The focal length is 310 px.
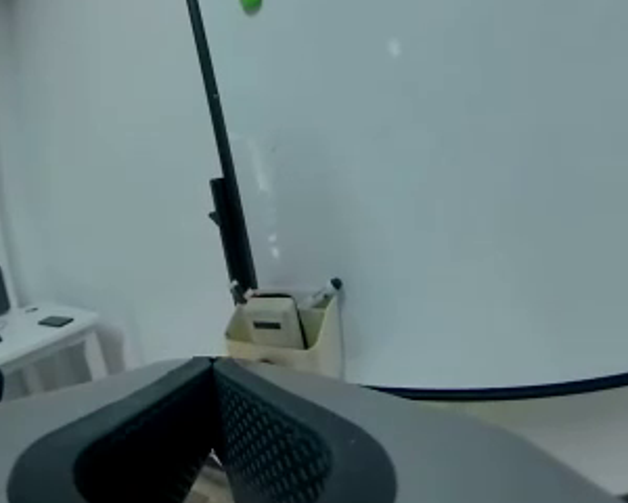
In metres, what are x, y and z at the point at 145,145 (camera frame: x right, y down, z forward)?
(-0.540, -0.342, 0.888)

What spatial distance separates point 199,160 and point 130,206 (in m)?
0.356

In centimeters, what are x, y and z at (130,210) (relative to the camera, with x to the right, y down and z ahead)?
(-63.6, -13.3, 97.6)

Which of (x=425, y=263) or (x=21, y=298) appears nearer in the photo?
(x=425, y=263)

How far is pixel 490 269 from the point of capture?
1.143ft

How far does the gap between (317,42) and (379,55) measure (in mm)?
77

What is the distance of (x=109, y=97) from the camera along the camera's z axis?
0.889 metres

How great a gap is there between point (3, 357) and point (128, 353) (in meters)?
0.522

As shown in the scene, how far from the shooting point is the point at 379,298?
39.7 cm

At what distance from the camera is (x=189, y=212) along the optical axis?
89.7cm

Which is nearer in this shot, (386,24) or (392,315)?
(386,24)

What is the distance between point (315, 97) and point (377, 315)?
273 mm

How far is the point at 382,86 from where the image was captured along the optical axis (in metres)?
0.328

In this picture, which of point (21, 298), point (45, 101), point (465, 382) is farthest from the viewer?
point (21, 298)

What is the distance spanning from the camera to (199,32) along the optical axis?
0.368 m

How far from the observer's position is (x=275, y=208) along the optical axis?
41.0 cm

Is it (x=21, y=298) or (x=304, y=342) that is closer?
(x=304, y=342)

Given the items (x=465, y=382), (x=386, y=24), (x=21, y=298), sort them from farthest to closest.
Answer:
1. (x=21, y=298)
2. (x=465, y=382)
3. (x=386, y=24)

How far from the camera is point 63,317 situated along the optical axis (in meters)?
1.017

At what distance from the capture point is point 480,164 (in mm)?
323

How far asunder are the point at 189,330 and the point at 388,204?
2.917ft

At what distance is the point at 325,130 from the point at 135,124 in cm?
84.6

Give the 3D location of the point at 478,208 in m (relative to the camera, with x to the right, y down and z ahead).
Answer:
(0.176, -0.041, 0.336)
